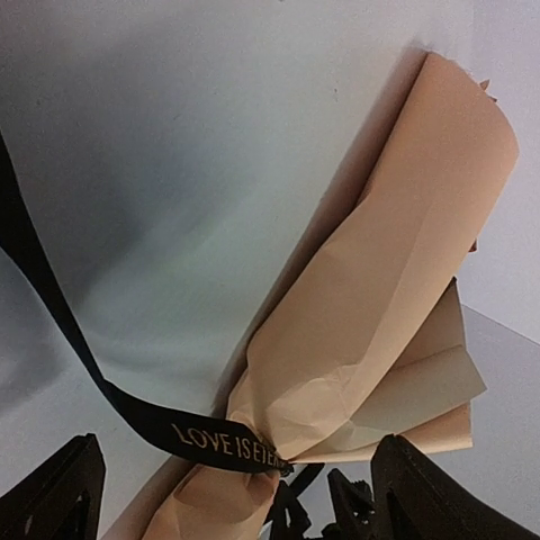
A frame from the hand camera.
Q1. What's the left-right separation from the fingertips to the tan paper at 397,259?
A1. Approximately 73mm to the right.

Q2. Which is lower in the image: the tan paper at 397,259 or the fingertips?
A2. The fingertips are lower in the image.

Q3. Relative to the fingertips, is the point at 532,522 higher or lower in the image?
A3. The point at 532,522 is lower in the image.

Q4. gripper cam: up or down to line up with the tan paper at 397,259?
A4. Go up to aim at the tan paper at 397,259.

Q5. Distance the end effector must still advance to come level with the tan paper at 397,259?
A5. Close to 95mm.

